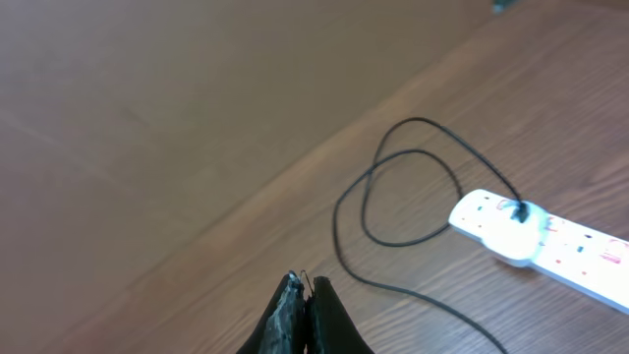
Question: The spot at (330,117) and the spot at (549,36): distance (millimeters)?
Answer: 407 mm

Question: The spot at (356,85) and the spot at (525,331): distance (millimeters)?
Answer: 487 mm

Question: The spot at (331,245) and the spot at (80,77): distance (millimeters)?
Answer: 484 mm

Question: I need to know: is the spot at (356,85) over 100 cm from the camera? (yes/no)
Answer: no

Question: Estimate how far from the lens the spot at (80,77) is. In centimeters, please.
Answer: Roughly 49.7 cm from the viewpoint.

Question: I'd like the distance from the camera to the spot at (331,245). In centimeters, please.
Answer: Depth: 53.4 cm.

